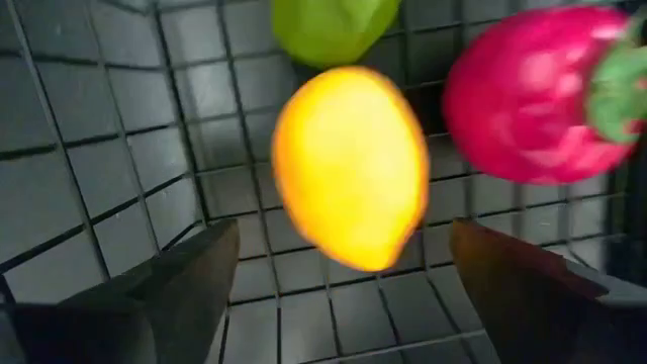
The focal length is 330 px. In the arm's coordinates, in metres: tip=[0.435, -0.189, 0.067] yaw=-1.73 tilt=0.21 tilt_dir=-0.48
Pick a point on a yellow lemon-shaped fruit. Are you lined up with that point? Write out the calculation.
Yellow lemon-shaped fruit: at (349, 167)
Spot straight below the gripper: (346, 222)
Error right in the image ≈ 0.001 m
Error up in the image ≈ 0.021 m
Image right, in the arm's axes = (cos(yaw), sin(yaw)) = (cos(-1.73), sin(-1.73)) = (-0.159, -0.987)
Image up, in the arm's axes = (-sin(yaw), cos(yaw)) = (0.987, -0.159)
Move = error right * image right + error up * image up = 0.001 * (-0.159, -0.987) + 0.021 * (0.987, -0.159) = (0.021, -0.004) m
Target = tip + move = (0.435, -0.189) + (0.021, -0.004) = (0.456, -0.193) m
Distance to move = sqrt(0.021^2 + (-0.004)^2) = 0.021 m
Lined up (within 0.02 m)? 0.021 >= 0.02, so no
